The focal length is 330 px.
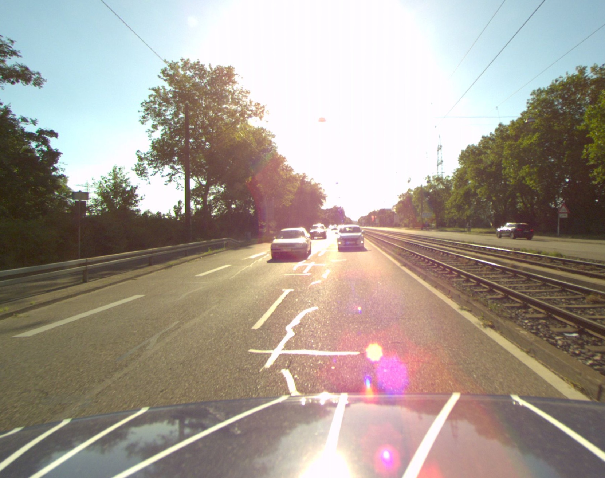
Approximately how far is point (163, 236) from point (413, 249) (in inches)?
633

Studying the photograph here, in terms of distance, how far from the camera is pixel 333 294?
793cm

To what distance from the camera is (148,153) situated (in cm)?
3321

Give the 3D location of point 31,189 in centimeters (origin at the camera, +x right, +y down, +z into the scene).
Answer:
(-1284, -242, 1781)

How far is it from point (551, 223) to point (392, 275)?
40276mm

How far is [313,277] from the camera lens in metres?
10.7

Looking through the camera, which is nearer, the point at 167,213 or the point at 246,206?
the point at 167,213

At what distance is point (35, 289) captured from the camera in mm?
9750

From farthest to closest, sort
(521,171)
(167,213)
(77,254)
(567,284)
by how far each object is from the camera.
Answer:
(521,171) → (167,213) → (77,254) → (567,284)

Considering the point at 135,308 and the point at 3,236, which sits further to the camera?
the point at 3,236

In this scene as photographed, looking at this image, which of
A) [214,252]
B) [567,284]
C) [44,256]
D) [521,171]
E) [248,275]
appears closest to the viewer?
[567,284]

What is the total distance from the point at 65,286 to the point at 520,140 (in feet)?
170

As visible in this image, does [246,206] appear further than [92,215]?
Yes

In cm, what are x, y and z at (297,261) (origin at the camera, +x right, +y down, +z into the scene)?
(-10, 102, 1531)

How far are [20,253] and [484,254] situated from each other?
19567 millimetres

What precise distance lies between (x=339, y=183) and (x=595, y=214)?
1215 inches

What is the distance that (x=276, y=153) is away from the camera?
56106mm

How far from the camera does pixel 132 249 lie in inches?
773

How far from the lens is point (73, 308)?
8.13m

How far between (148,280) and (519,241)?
31.0 meters

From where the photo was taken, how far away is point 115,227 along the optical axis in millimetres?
18025

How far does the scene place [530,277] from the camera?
849cm

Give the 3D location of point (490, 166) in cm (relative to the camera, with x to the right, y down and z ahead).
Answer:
(2862, -1097, 4634)
